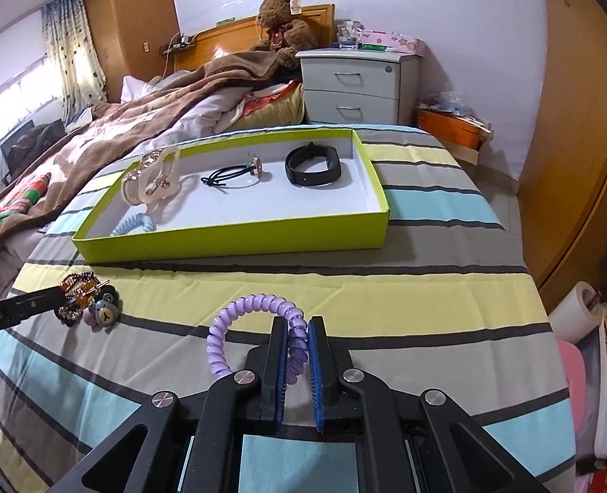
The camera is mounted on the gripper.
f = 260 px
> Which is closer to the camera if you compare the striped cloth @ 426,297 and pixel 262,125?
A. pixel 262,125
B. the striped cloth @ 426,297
B.
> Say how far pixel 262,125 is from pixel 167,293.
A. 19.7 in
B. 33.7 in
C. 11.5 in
B.
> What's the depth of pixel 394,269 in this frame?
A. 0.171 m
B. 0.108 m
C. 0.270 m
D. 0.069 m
A.
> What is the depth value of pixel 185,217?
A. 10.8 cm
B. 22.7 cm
B.
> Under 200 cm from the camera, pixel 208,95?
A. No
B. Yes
B.
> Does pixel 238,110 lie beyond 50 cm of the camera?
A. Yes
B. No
A.
